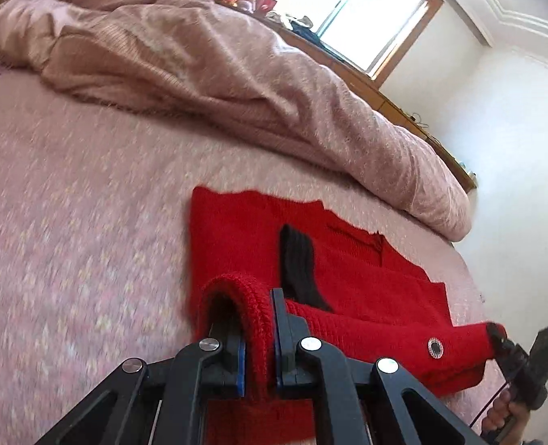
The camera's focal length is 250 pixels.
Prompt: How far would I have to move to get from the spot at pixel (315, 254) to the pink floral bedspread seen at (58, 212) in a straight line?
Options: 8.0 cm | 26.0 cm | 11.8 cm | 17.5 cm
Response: 26.0 cm

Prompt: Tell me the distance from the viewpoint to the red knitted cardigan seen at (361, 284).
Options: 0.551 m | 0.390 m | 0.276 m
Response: 0.276 m

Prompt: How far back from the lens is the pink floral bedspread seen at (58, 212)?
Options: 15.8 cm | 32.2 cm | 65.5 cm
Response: 15.8 cm

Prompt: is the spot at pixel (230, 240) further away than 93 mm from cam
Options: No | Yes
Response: Yes

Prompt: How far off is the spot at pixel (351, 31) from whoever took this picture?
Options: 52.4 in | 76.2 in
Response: 76.2 in

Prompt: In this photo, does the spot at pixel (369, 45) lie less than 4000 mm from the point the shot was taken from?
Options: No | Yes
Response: Yes

